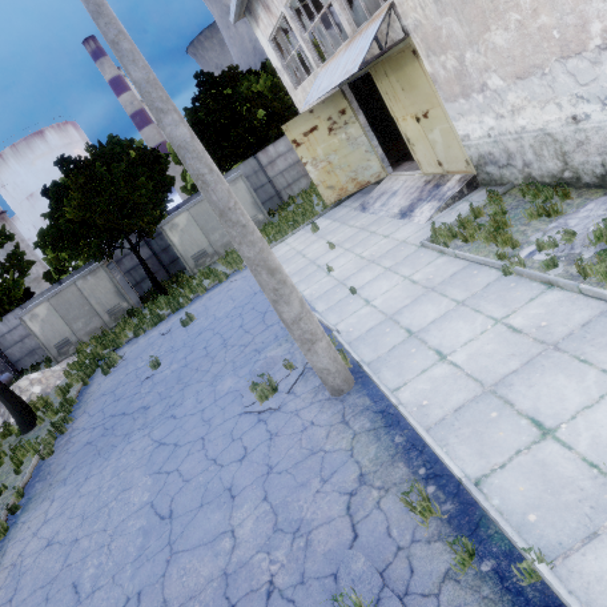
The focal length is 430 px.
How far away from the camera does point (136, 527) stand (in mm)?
7316

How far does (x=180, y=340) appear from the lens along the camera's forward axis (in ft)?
48.4

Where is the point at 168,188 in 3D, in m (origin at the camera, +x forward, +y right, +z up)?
(21.97, -7.39, 6.30)

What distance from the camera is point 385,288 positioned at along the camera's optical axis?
9.87m

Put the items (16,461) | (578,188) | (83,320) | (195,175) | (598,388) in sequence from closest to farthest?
1. (598,388)
2. (195,175)
3. (578,188)
4. (16,461)
5. (83,320)

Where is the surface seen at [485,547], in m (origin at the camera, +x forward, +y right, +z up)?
(4.42, 1.64, -2.22)

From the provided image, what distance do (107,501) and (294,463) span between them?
4.41 m

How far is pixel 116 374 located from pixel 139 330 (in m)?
3.30

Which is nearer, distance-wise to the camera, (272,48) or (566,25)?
(566,25)

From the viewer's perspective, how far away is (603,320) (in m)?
5.93

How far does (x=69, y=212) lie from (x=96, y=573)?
52.5ft

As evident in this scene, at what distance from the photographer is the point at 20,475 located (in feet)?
39.3

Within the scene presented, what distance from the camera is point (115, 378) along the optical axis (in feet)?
49.3

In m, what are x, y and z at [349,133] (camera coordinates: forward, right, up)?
(16.38, 1.75, 6.73)

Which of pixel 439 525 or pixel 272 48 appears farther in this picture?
pixel 272 48

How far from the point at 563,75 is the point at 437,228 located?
12.5 ft

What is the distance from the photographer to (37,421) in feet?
49.3

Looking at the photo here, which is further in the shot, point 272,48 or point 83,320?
point 83,320

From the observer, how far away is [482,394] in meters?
5.92

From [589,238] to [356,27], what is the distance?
9542 mm

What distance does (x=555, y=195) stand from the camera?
29.7 ft

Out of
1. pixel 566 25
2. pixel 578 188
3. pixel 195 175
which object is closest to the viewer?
pixel 195 175

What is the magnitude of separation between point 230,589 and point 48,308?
69.8 ft
